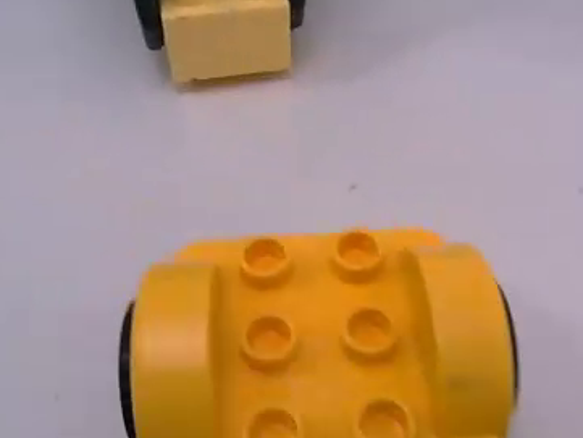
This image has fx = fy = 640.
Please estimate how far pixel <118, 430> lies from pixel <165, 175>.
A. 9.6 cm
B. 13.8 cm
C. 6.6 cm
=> C.
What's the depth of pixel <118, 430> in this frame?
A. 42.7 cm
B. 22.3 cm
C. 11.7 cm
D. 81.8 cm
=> C.
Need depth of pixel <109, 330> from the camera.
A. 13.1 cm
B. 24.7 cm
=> A.
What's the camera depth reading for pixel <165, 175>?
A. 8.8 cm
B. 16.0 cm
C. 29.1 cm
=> B.
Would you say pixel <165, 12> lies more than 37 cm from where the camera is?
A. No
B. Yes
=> A.
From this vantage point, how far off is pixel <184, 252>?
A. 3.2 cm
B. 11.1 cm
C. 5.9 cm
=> B.
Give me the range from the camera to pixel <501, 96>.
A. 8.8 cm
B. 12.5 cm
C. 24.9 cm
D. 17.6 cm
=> D.
